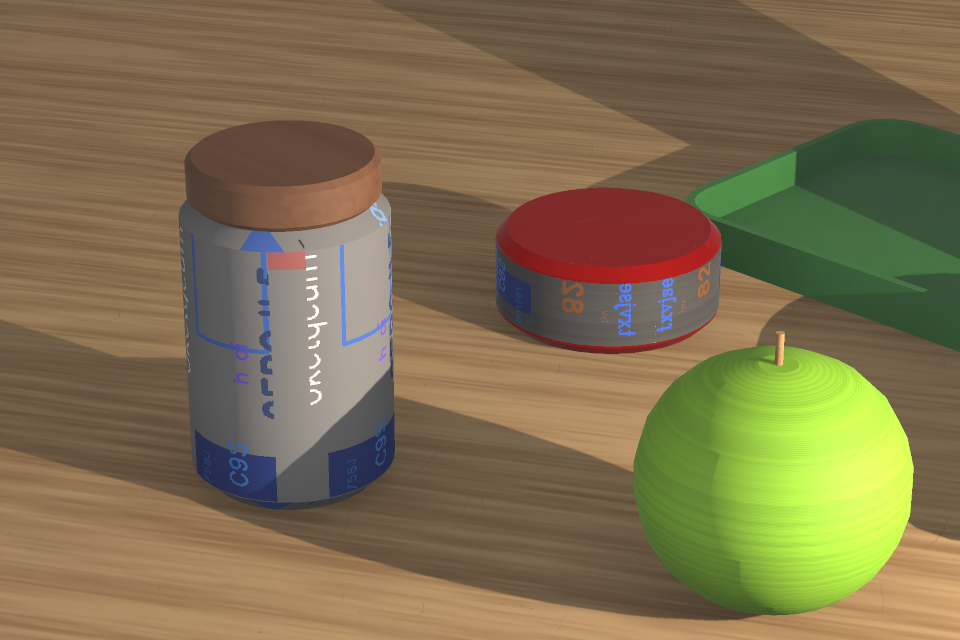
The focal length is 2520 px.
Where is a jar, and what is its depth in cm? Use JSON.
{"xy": [288, 313], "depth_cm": 78.7}
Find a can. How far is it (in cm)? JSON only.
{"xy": [608, 270], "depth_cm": 91.5}
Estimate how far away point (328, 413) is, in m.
0.806
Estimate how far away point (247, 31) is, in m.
1.269
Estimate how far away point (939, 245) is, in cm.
101.4
